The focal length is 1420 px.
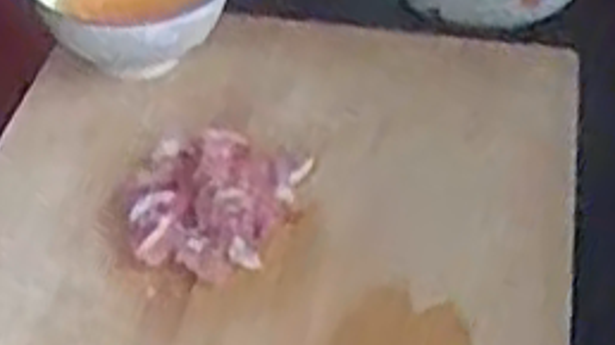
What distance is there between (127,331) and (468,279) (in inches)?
6.95

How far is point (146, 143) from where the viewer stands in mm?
825

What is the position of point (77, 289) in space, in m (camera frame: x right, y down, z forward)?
(-0.116, 0.059, 0.715)

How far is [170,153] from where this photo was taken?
773mm

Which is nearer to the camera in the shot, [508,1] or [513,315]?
[513,315]

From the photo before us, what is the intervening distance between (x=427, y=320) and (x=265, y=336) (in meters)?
0.079

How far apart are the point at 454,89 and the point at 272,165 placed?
127 mm

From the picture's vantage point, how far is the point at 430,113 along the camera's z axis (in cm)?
79.6

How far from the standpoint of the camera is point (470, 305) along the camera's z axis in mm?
705

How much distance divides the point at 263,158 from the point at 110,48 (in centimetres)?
11.8

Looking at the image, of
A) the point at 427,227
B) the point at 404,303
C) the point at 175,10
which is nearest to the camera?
the point at 404,303

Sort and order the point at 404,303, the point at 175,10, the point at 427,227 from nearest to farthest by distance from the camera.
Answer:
the point at 404,303
the point at 427,227
the point at 175,10

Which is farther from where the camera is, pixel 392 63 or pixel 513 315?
pixel 392 63

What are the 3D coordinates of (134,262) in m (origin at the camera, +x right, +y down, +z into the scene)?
(-0.088, 0.046, 0.723)

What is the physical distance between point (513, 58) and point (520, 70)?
0.016 m

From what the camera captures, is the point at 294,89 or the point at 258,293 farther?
the point at 294,89

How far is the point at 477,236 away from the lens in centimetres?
75.5

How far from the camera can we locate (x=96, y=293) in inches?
27.98

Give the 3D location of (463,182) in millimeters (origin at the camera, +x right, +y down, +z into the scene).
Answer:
(84, 5, 766)

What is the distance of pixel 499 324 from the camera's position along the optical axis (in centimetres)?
69.6

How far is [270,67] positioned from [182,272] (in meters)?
0.210

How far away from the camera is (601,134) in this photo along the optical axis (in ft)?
3.511

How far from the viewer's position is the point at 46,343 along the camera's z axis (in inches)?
26.74
